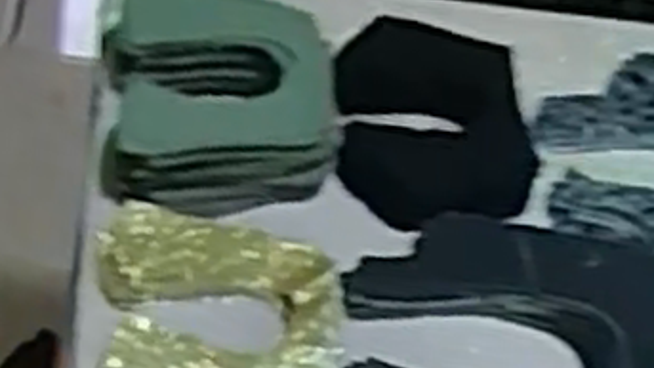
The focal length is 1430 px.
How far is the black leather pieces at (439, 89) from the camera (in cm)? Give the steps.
Edges: (416, 21), (416, 230)
Real size: about 13.4 cm
Size in the image = 230 - 21 = 209 px
Depth = focal length * real size / size in the image = 1430 * 13.4 / 209 = 91.7 cm
